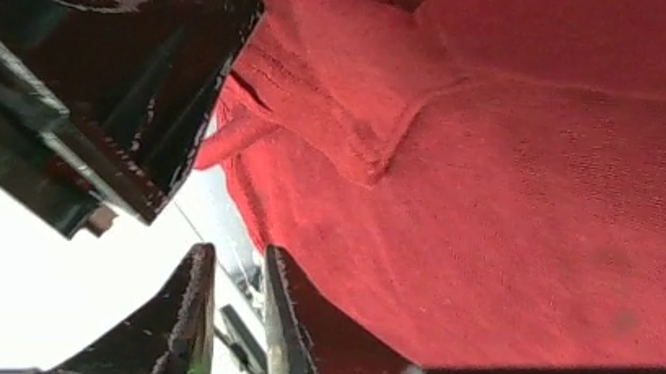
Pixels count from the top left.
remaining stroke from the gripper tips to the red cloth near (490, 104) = 30 mm
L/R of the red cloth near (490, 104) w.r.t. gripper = right
